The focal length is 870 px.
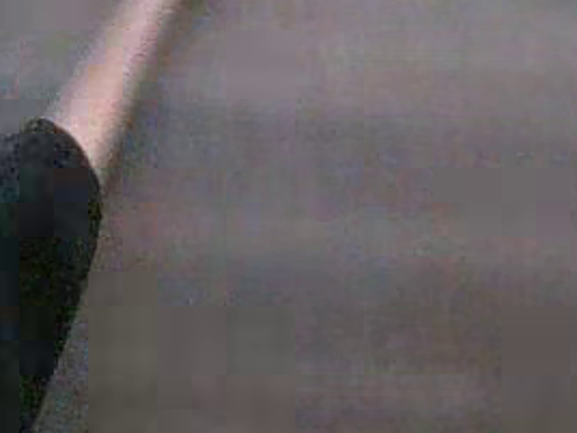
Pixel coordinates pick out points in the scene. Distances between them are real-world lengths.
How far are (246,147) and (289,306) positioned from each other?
1.15 inches

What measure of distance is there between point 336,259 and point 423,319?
1.5 centimetres

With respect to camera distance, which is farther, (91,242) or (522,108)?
(522,108)

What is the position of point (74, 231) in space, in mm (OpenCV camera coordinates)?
(-23, 1, 92)

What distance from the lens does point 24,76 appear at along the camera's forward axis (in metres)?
0.14

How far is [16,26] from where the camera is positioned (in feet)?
0.49

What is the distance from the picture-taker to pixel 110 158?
0.14 meters

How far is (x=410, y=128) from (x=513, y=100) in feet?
0.07

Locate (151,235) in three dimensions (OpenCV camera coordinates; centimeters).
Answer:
(-2.0, 0.3, 13.0)

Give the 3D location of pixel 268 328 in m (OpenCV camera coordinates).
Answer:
(-0.003, 0.015, 0.125)

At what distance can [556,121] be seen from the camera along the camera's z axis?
15.5 centimetres

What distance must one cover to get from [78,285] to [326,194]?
0.173 feet

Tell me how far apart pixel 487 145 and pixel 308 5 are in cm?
4.4

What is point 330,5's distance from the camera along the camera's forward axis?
16.4 cm

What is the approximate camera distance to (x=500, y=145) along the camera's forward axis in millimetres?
150

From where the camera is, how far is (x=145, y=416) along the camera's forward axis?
0.12 m

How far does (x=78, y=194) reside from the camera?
0.09m

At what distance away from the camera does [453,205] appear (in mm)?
141

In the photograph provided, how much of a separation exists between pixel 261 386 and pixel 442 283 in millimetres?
32
